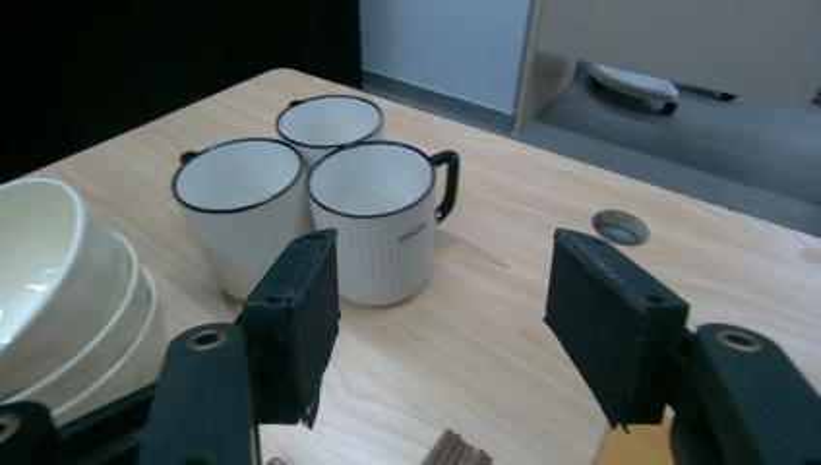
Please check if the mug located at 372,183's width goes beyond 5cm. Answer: Yes.
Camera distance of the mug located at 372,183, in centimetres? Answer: About 32.3cm from the camera.
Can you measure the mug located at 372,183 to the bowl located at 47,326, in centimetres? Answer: Roughly 20.8cm.
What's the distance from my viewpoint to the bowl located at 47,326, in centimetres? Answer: 17.8cm or so.
